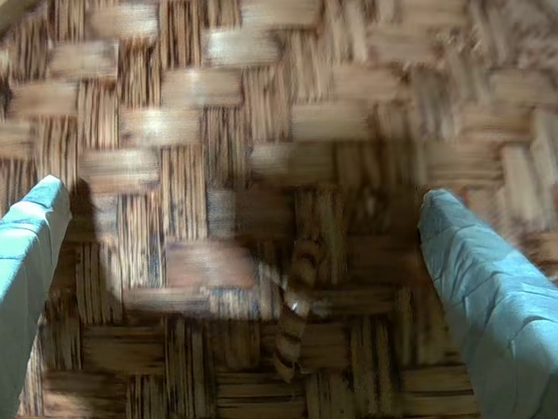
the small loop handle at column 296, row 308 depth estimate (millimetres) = 133
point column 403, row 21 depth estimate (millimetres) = 155
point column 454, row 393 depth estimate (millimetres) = 138
